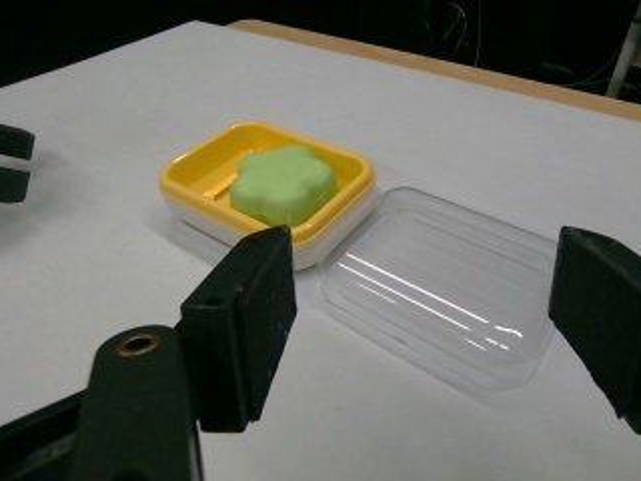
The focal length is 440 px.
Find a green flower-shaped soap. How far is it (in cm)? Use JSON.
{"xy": [285, 185], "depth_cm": 25.7}
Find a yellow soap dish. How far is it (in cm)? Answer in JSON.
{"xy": [197, 177], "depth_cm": 30.9}
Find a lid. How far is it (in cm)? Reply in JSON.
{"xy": [437, 275], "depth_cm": 26.1}
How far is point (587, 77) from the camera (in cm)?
177.9
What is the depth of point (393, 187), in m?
0.33
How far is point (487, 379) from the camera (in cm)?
21.3
